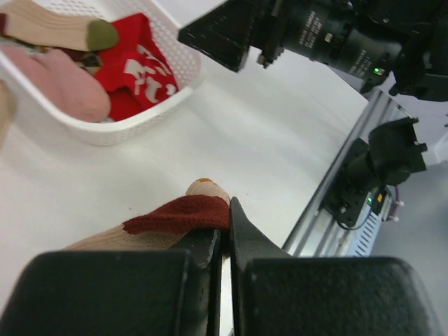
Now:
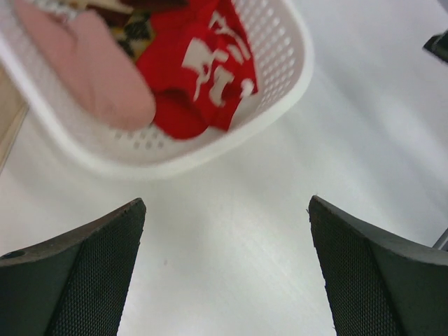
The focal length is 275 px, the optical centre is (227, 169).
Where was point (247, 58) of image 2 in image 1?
[169, 73]
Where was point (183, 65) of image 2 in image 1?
[125, 71]
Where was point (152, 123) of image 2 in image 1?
[109, 116]
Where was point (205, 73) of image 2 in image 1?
[140, 78]
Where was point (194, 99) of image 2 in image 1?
[135, 94]
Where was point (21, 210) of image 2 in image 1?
[14, 182]
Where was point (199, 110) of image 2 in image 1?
[139, 102]
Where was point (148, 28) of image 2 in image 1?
[98, 59]
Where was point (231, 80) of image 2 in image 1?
[159, 87]
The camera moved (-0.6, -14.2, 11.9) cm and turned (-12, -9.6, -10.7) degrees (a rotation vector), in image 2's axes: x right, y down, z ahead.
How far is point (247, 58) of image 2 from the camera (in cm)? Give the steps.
In image 1: (169, 73)
Lens distortion: small
With the camera's turn undone = (169, 73) rotated by (12, 9.6, 10.7) degrees = (238, -1)
Shift in y = -1 − 58 = -59 px
Pixels from centre = -1 − 169 = -170 px
Depth = (focal length × move down − pixels from centre × move ahead) / shift = (275 × (-14.2) − (-170) × 11.9) / (-59) = (-3905 − (-2023)) / (-59) = -1882 / (-59) = 31.9 cm
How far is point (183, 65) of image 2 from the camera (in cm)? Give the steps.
In image 1: (125, 71)
Lens distortion: small
With the camera's turn undone = (125, 71) rotated by (12, 9.6, 10.7) degrees = (193, -9)
Shift in y = -9 − 65 = -74 px
Pixels from centre = -9 − 169 = -178 px
Depth = (focal length × move down − pixels from centre × move ahead) / shift = (275 × (-14.2) − (-178) × 11.9) / (-74) = (-3905 − (-2118.2)) / (-74) = -1786.8 / (-74) = 24.1 cm
